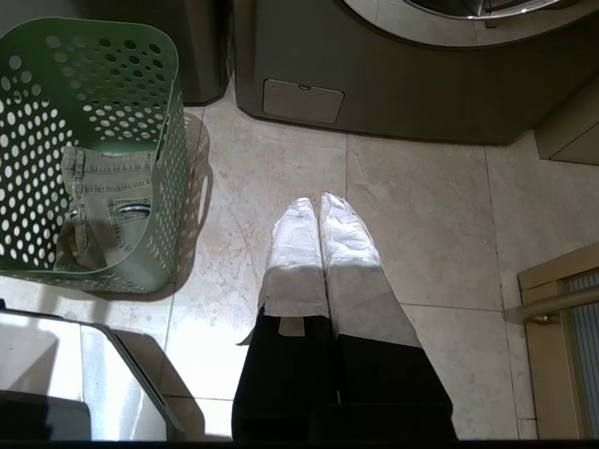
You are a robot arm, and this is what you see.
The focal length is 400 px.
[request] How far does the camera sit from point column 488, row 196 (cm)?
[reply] 91.2 cm
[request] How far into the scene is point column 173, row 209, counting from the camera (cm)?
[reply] 67.6 cm
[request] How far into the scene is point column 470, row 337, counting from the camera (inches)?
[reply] 31.4 in
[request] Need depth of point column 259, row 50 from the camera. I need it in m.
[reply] 0.716 m
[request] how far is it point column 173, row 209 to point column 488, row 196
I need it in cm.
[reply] 67.5 cm
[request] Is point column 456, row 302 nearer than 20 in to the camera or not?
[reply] No
